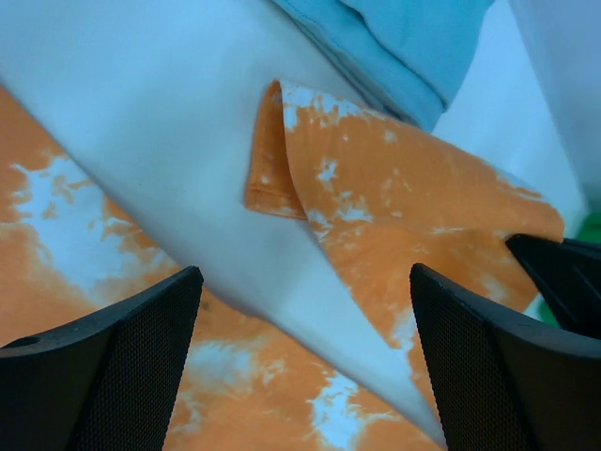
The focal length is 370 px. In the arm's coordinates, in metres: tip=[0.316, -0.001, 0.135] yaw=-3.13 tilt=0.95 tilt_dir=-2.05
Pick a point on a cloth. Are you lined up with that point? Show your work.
Cloth: at (404, 51)
Where the gripper would land, going straight down: (203, 241)
Error right in the image ≈ 0.158 m
Error up in the image ≈ 0.147 m
Image right, in the arm's axes = (cos(yaw), sin(yaw)) = (cos(-3.13), sin(-3.13)) = (-1.000, -0.012)
Image up, in the arm's axes = (-sin(yaw), cos(yaw)) = (0.012, -1.000)
Move = error right * image right + error up * image up = 0.158 * (-1.000, -0.012) + 0.147 * (0.012, -1.000) = (-0.156, -0.149) m
Goal = tip + move = (0.316, -0.001) + (-0.156, -0.149) = (0.160, -0.150) m
Length of the move = sqrt((-0.156)^2 + (-0.149)^2) = 0.216 m
Lined up (within 0.02 m)? 0.216 >= 0.02, so no
